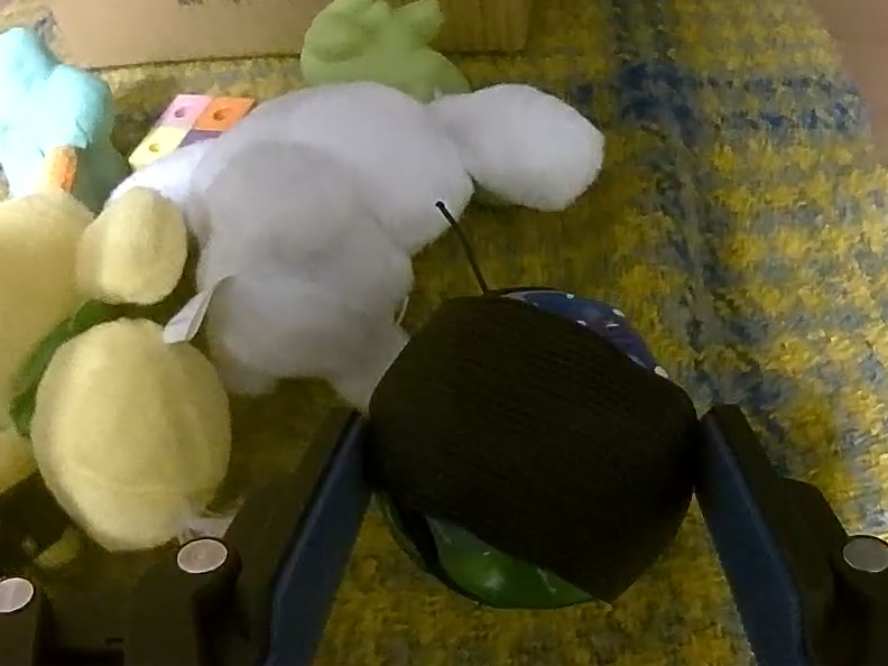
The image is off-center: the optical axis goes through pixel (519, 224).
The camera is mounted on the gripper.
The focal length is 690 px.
- Tell me the x, y and z of the white plush as seen from the camera, in mm, with x right, y down, z forward.
= (-49, -8, 149)
